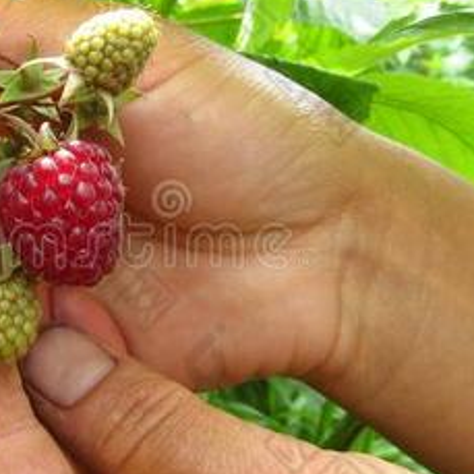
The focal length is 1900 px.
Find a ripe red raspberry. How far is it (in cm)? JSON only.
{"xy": [65, 214], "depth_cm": 30.8}
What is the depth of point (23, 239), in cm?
31.5
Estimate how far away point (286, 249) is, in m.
0.389
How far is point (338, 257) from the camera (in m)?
0.390
